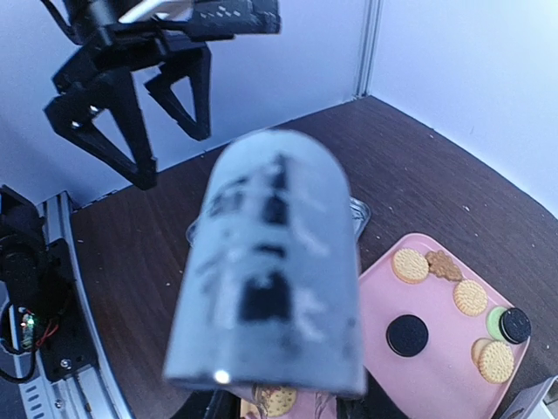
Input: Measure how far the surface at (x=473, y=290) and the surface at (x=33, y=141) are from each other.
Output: About 651 millimetres
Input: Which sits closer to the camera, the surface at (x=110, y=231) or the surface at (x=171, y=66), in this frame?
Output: The surface at (x=171, y=66)
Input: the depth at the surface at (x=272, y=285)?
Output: About 65 millimetres
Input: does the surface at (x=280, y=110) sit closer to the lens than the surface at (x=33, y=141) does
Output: Nope
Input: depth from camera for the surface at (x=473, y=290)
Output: About 300 millimetres
